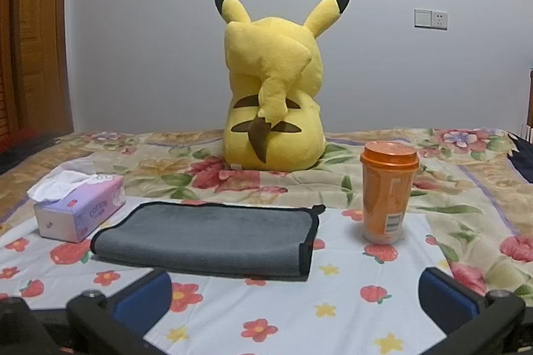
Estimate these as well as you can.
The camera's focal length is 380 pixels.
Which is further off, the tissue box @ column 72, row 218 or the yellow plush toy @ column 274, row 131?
The yellow plush toy
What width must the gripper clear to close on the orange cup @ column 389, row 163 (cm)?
6.5 cm
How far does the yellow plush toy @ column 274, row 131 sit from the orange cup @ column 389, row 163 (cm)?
37.9 cm
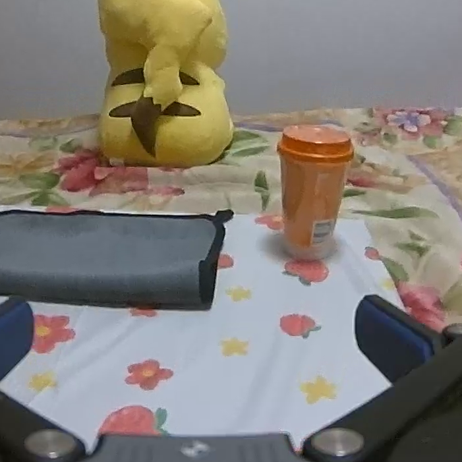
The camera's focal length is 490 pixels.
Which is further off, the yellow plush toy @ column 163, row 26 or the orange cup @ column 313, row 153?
The yellow plush toy
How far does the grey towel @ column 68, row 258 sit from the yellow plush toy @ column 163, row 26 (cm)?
41.9 cm
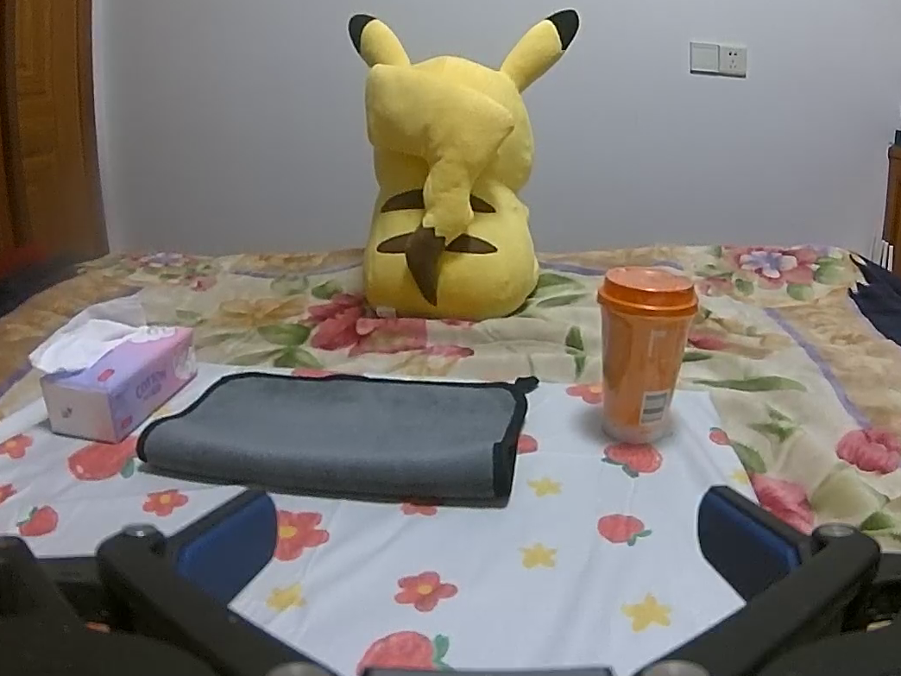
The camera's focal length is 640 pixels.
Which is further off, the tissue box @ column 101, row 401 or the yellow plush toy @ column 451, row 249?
The yellow plush toy
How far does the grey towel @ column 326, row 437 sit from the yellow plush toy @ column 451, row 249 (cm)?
36.8 cm
